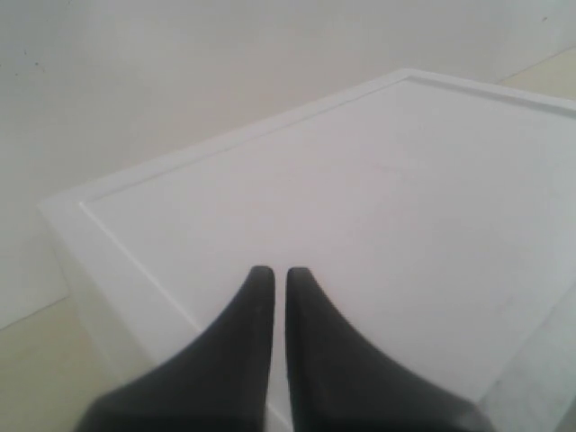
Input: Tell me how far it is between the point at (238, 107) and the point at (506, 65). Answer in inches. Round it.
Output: 29
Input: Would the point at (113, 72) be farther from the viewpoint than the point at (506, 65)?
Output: no
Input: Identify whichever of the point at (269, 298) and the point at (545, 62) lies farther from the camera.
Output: point at (545, 62)
